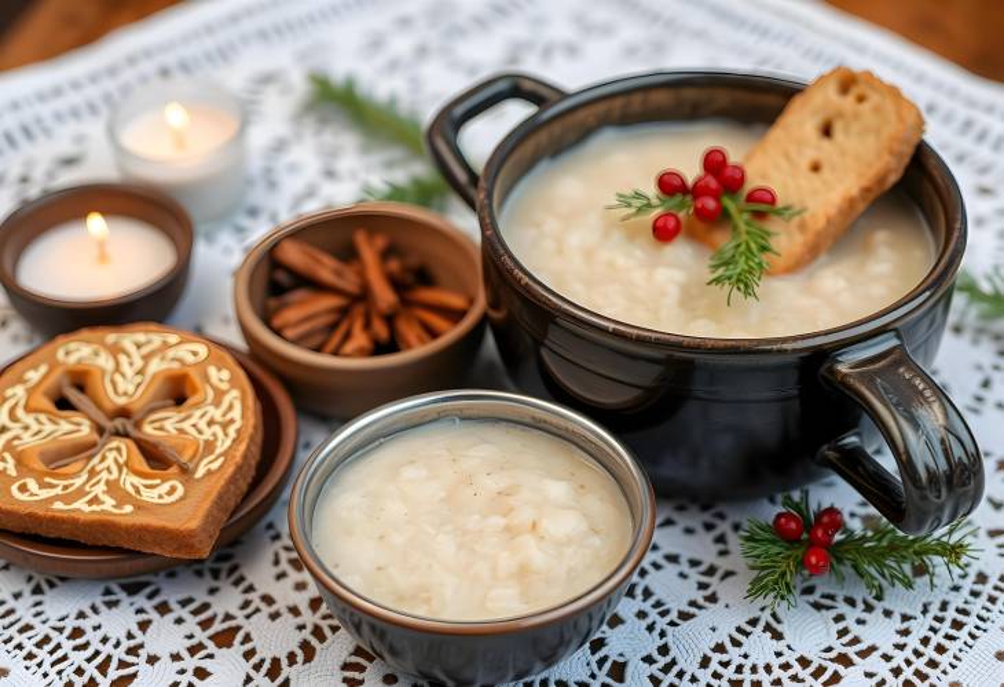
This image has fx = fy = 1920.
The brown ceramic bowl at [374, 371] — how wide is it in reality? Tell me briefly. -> Around 3.5 in across.
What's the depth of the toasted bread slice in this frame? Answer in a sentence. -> The camera is 27.4 in from the toasted bread slice.
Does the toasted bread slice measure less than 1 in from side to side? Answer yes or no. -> no
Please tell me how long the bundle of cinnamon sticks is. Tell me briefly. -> Roughly 3.0 in at its longest.
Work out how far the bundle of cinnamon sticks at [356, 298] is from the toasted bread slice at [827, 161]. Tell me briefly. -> Roughly 7.3 in.
